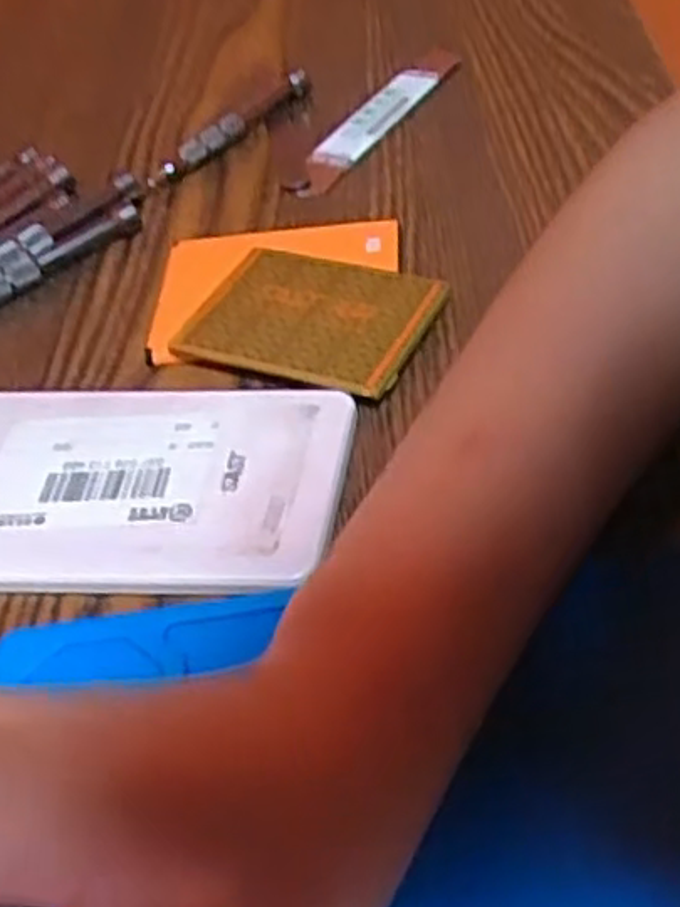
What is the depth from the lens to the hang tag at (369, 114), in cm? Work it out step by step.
Edge pixels: (299, 193), (453, 54)
Real size across the line of sight ≈ 8.6 cm
Apparent size = √((453 - 299)² + (193 - 54)²) = 207 px
Focal length ≈ 1050 px
Depth = focal length · real size / apparent size = 1050 · 8.6 / 207 = 43.6 cm
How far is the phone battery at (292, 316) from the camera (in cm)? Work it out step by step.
Edge pixels: (170, 349), (445, 286)
Real size across the line of sight ≈ 9.0 cm
Apparent size = √((445 - 170)² + (349 - 286)²) = 282 px
Depth = focal length · real size / apparent size = 1050 · 9.0 / 282 = 33.5 cm
